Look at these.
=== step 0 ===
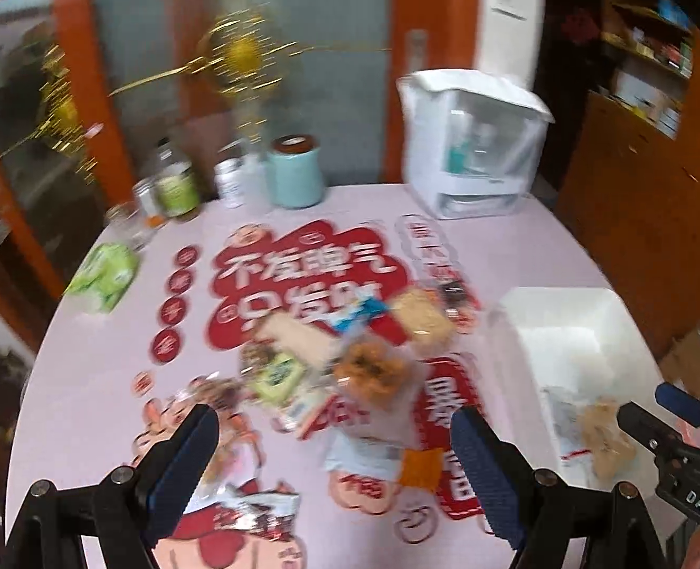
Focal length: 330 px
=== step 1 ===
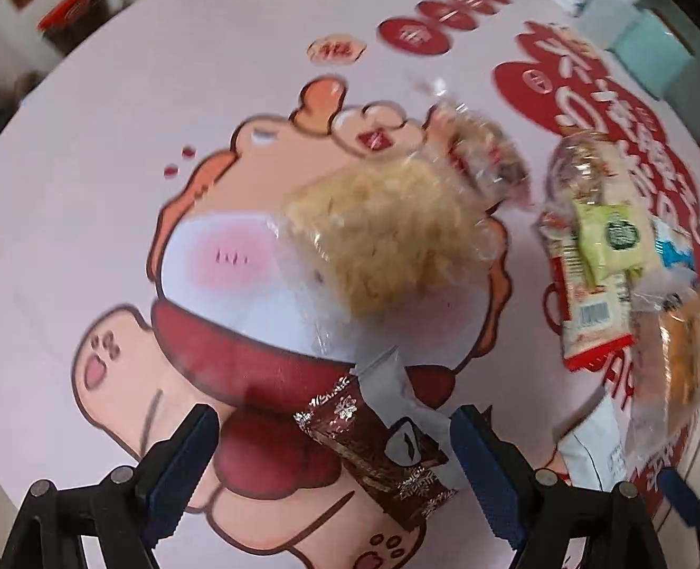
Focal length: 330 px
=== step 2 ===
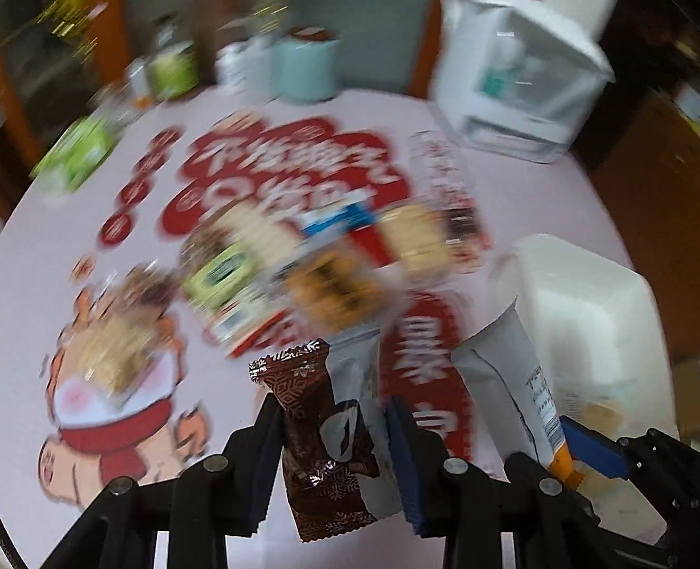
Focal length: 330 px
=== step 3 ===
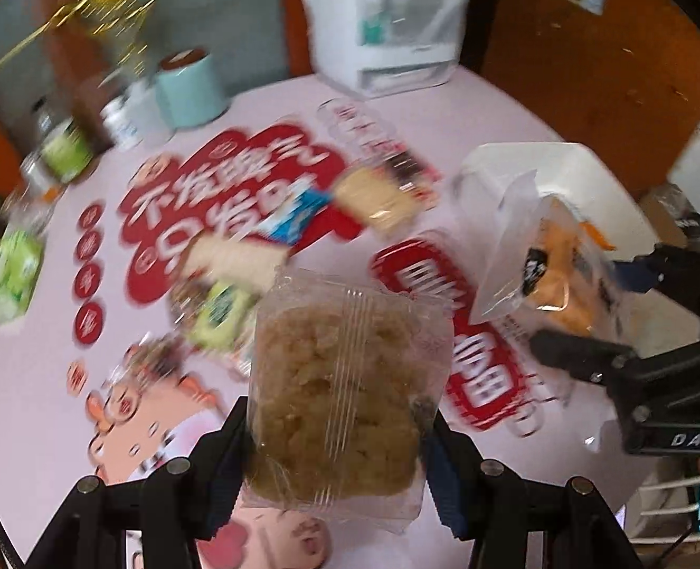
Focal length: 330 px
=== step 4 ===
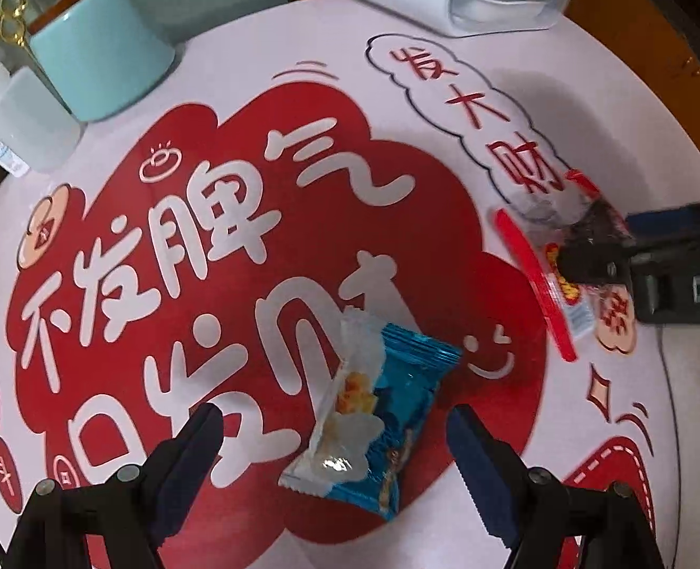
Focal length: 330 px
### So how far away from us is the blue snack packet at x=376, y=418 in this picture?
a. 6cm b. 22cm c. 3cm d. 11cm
d. 11cm

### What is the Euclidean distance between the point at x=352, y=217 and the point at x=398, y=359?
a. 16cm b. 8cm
b. 8cm

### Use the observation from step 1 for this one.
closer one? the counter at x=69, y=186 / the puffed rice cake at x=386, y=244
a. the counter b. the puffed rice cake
b. the puffed rice cake

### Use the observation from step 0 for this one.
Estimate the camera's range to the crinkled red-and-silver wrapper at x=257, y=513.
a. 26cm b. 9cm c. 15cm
a. 26cm

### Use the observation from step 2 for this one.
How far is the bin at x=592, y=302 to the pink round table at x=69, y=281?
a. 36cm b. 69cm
b. 69cm

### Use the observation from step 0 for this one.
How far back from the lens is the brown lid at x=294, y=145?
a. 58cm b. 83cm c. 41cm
a. 58cm

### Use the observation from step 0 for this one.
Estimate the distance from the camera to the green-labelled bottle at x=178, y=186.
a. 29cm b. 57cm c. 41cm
b. 57cm

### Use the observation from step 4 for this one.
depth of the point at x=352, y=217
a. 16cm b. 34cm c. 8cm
a. 16cm

